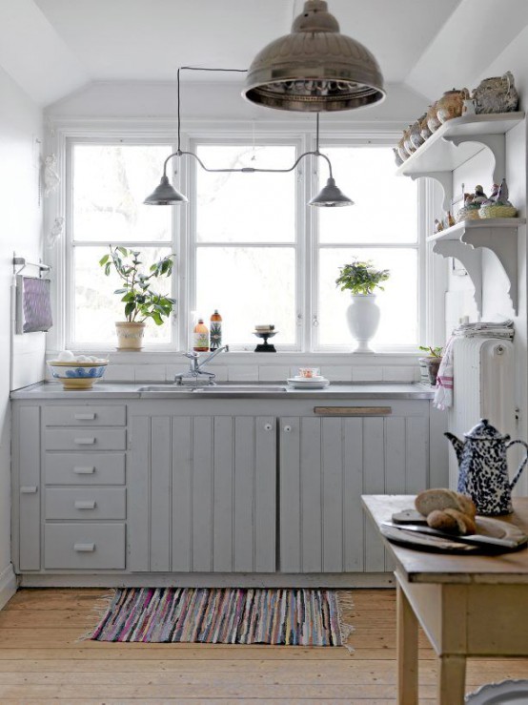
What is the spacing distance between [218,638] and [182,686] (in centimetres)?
42

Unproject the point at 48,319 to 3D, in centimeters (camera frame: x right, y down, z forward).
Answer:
(-125, -19, 429)

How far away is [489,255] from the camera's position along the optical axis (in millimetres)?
3650

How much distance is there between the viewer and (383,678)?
2926 millimetres

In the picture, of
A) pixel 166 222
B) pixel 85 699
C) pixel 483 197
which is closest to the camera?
pixel 85 699

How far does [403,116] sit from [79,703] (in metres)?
3.58

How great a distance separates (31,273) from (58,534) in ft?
4.81

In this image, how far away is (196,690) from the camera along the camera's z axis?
2.85 m

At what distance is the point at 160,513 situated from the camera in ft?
12.5

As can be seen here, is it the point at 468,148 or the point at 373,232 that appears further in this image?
the point at 373,232

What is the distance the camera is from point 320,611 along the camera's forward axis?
3.58 m

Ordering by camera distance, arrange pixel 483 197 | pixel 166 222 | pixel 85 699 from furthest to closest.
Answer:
1. pixel 166 222
2. pixel 483 197
3. pixel 85 699

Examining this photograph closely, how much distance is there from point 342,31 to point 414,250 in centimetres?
138

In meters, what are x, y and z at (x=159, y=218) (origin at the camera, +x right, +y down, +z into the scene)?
(-0.64, -0.82, 4.54)

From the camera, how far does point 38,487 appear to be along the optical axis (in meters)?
3.82

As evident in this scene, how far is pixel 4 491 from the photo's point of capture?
374 centimetres

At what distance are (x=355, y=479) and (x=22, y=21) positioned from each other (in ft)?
9.07

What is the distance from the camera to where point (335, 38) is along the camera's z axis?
1.65 m

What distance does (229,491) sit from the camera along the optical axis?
3.80 m

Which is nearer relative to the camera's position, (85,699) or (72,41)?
(85,699)

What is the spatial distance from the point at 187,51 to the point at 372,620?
3.06 meters

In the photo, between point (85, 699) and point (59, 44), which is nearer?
point (85, 699)

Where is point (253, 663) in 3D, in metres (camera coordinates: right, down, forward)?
(-0.05, 1.29, 3.06)
